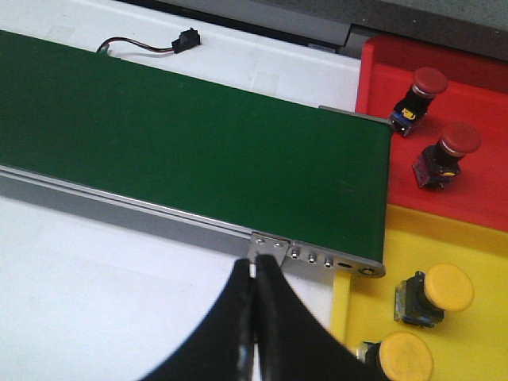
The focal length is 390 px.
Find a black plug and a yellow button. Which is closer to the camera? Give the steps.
Black plug: at (189, 39), depth ≈ 51.9 cm
Yellow button: at (448, 287), depth ≈ 30.5 cm
Compare the depths: 30.5 < 51.9
Closer to the camera: yellow button
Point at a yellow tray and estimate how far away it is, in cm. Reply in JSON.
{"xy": [468, 344], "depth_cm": 35.8}
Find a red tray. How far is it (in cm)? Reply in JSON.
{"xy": [475, 98], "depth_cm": 52.3}
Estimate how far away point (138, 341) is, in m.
0.34
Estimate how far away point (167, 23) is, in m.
0.55
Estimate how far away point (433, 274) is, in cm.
31.0
